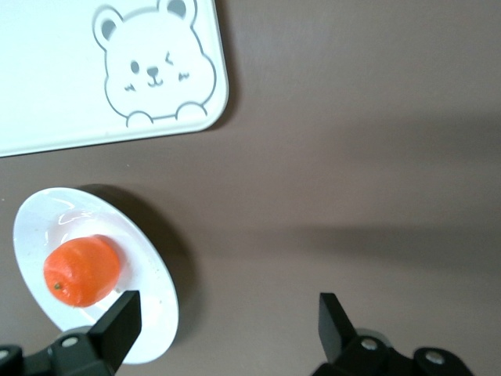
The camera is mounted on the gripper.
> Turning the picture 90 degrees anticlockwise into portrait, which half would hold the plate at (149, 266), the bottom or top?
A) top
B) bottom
B)
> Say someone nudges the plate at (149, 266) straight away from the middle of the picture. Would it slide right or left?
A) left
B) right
A)
